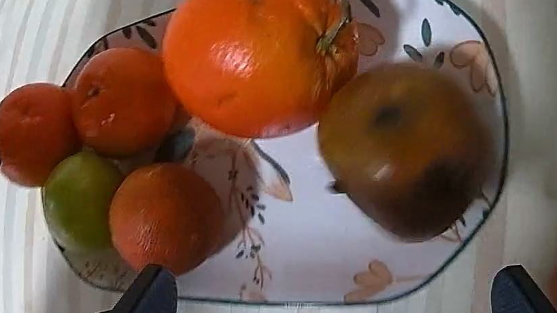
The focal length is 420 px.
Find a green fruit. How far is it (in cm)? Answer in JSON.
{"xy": [80, 198], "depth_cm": 18.1}
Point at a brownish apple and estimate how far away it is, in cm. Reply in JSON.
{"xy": [406, 153], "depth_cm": 12.6}
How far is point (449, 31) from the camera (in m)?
0.179
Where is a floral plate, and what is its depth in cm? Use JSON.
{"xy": [445, 31], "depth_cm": 18.1}
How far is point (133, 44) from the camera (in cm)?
23.2
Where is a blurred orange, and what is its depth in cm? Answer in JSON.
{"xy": [34, 133], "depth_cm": 18.9}
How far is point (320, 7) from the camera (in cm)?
14.3
